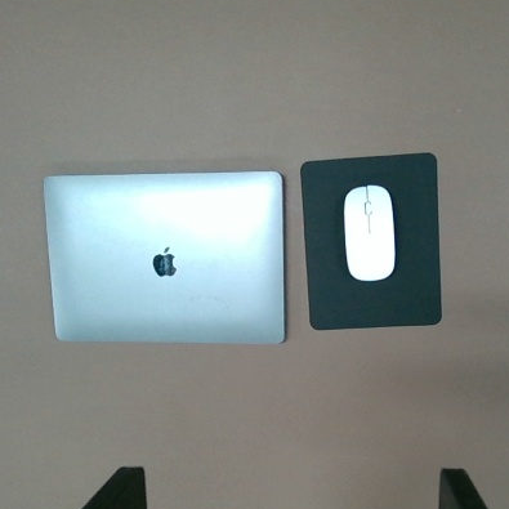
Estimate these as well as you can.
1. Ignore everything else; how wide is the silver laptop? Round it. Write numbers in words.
twenty-one centimetres
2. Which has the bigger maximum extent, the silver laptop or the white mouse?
the silver laptop
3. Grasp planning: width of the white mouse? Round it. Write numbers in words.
six centimetres
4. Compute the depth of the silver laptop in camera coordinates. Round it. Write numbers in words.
sixty-three centimetres
